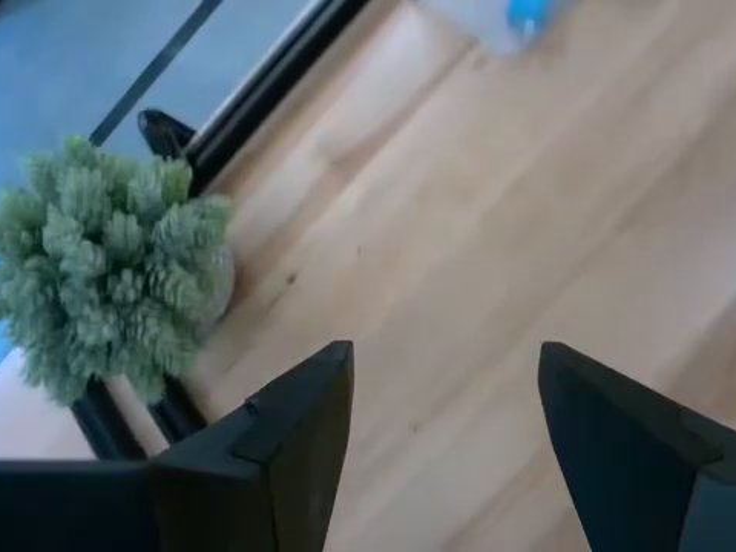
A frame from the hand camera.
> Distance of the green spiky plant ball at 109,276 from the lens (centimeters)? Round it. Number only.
26
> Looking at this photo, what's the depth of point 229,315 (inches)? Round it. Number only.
14
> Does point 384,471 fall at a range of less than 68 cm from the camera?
yes
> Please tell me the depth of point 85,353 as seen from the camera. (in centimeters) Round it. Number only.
26
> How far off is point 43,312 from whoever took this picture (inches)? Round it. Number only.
10
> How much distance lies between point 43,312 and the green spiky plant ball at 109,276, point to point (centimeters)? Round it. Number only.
3
